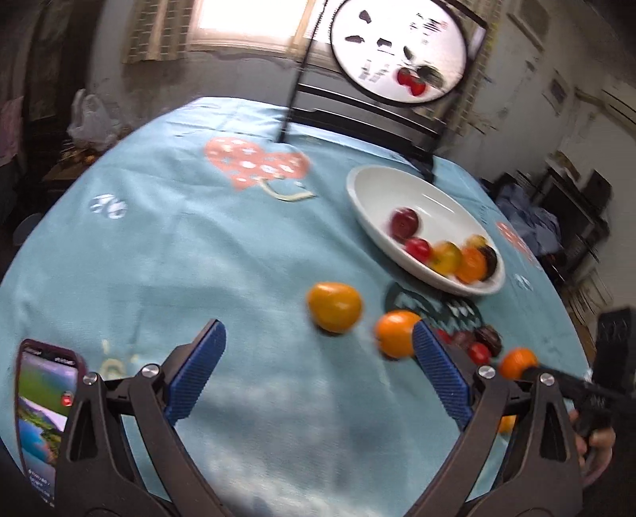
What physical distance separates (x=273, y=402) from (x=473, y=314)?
239 mm

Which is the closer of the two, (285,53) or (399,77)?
(399,77)

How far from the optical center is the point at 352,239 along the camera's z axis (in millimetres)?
263

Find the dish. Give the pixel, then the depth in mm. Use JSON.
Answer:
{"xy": [390, 191], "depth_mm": 367}

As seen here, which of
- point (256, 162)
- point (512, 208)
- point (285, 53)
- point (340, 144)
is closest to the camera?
point (256, 162)

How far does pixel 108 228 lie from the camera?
0.540ft

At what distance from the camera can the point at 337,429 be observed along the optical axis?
0.128 metres

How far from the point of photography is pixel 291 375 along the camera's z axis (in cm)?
14.7

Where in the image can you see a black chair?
[358, 119]

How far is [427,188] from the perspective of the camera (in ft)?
1.289

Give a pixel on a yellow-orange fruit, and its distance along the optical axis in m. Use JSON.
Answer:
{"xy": [334, 306], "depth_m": 0.165}

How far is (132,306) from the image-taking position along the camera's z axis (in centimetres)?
13.6

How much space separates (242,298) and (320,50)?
109.1 cm

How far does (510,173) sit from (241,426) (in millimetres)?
1812

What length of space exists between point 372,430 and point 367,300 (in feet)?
0.373

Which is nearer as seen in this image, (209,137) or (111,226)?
(111,226)

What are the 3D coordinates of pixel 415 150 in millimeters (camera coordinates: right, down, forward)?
(234, -242, 516)

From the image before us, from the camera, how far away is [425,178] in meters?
0.515

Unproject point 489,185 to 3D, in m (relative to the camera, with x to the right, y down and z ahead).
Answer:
(0.979, -0.382, 1.109)

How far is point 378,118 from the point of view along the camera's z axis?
3.323 feet

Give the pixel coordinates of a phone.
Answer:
[44,414]
